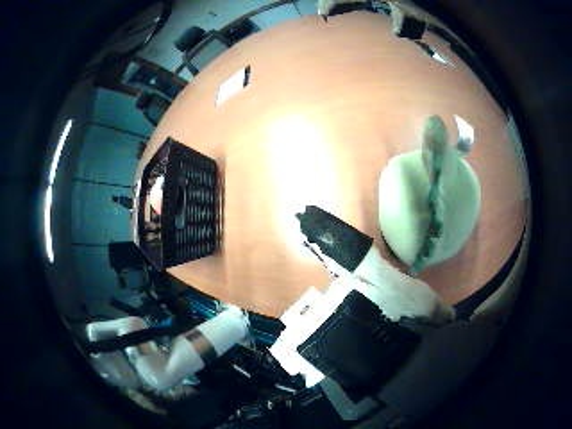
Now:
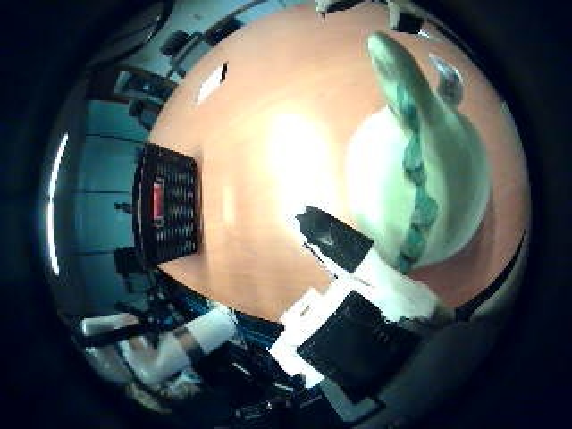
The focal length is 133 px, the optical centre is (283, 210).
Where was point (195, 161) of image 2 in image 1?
[216, 163]
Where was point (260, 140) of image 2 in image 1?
[291, 152]
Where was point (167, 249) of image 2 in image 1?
[185, 250]
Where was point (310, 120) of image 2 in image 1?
[340, 141]
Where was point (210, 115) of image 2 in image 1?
[232, 118]
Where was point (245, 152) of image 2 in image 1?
[276, 162]
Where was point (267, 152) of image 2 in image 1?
[299, 165]
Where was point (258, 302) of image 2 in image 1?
[278, 303]
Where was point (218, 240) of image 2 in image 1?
[241, 243]
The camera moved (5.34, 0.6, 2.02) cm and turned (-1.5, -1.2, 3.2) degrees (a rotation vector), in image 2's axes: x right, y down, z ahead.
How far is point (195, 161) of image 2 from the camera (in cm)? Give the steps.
Same point in image 1: (216, 163)
Lens distortion: too large to triangulate
Estimated depth ≈ 30.8 cm
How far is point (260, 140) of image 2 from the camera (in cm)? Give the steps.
Same point in image 1: (291, 152)
Lens distortion: too large to triangulate
Estimated depth ≈ 20.9 cm
